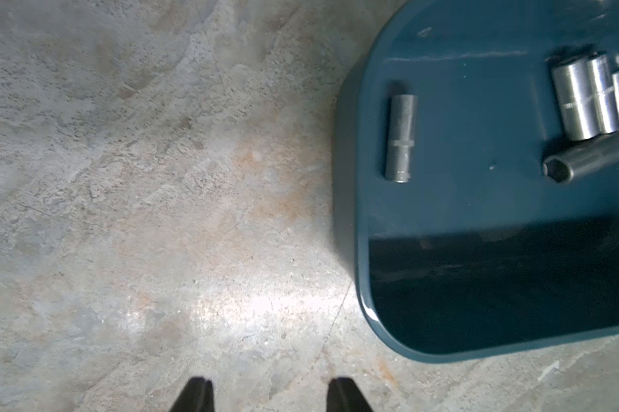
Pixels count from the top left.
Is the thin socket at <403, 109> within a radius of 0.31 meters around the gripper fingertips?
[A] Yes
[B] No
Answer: A
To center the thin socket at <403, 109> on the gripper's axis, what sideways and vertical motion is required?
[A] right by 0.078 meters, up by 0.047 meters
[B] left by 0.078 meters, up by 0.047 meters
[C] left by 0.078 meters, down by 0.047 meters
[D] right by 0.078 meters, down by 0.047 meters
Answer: A
